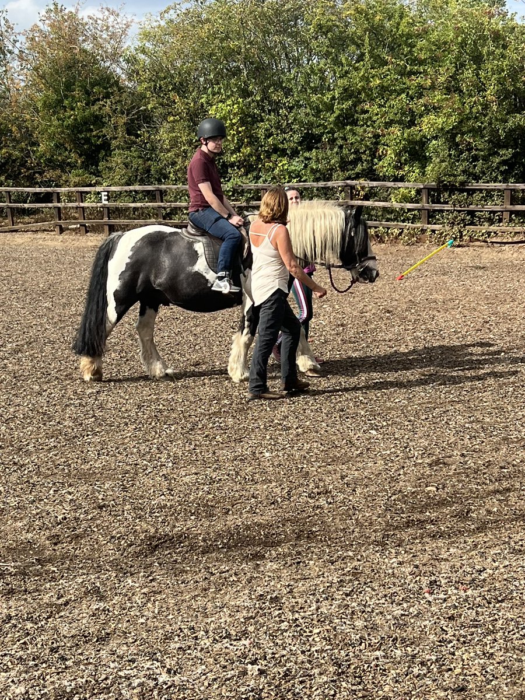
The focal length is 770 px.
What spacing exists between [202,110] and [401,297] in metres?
11.7

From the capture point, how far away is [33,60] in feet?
83.5

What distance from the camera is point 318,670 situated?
121 inches

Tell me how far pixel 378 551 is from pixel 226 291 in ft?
11.0

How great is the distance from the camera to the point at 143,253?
23.3 ft

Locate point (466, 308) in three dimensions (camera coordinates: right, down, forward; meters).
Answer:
(2.69, -0.54, 10.13)

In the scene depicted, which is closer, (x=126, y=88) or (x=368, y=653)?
(x=368, y=653)

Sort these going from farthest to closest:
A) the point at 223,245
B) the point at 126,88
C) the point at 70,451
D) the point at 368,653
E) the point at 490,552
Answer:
the point at 126,88 > the point at 223,245 > the point at 70,451 > the point at 490,552 > the point at 368,653

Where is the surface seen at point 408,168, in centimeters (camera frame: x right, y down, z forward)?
(327, -405, 1725)

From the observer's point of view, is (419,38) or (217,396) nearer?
(217,396)

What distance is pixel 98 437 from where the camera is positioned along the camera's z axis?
5.92m

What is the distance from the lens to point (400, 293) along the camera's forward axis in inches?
449

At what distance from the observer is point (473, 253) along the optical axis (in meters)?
14.8

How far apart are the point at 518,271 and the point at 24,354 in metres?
8.18

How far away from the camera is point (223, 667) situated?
122 inches

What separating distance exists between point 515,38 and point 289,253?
13508 mm

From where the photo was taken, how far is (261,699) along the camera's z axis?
9.57 ft

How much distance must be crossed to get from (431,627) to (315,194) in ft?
51.7

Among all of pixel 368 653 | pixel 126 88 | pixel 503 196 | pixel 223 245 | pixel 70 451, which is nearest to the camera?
pixel 368 653

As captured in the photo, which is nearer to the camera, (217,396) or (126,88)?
(217,396)

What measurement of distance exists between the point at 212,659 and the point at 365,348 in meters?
5.53

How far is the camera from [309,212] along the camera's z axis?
6980 millimetres

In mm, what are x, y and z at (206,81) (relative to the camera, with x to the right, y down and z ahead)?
(-1517, -7297, 20984)
